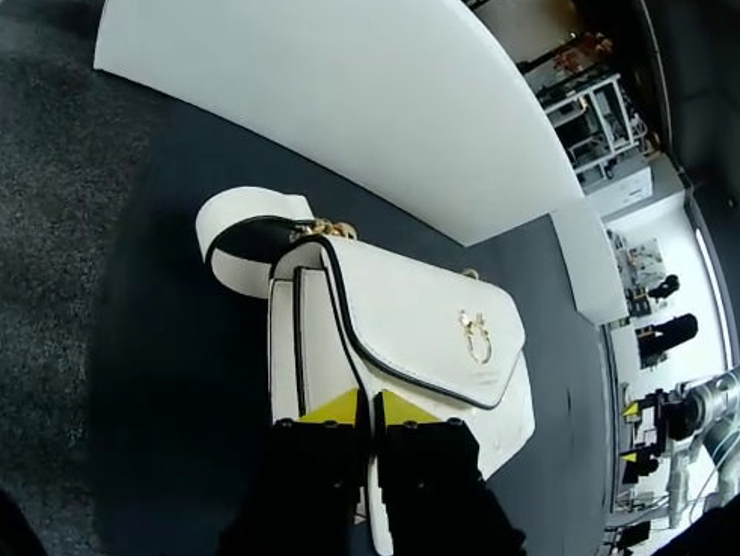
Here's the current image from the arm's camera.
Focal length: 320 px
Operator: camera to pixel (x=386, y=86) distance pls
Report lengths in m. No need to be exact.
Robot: 0.16
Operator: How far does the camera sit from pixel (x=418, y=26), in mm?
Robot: 124
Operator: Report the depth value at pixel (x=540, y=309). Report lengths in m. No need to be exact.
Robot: 0.48
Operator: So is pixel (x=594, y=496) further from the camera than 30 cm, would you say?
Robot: Yes
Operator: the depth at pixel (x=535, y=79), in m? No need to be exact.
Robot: 2.56
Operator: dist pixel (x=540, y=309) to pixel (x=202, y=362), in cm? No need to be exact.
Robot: 50
